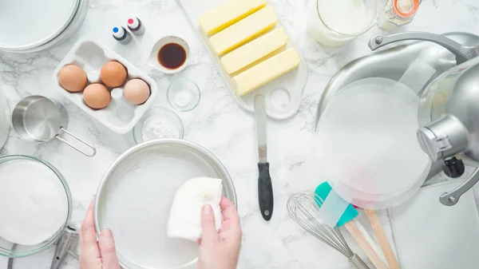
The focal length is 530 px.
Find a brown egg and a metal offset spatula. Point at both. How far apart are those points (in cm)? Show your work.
Brown egg: at (73, 78), depth ≈ 85.4 cm
Metal offset spatula: at (263, 162), depth ≈ 91.2 cm
Gap in the image plane ≈ 33.8 cm
Depth gap = 91.2 − 85.4 = 5.8 cm
Total distance = √(gap in the image plane² + depth gap²) = √(33.8² + 5.8²) = 34.3 cm
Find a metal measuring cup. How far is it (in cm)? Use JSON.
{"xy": [42, 122], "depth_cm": 92.6}
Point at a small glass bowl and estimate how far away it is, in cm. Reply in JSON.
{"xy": [158, 120], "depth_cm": 93.1}
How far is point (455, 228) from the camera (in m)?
0.904
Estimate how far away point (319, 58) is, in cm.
94.6
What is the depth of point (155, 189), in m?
0.836
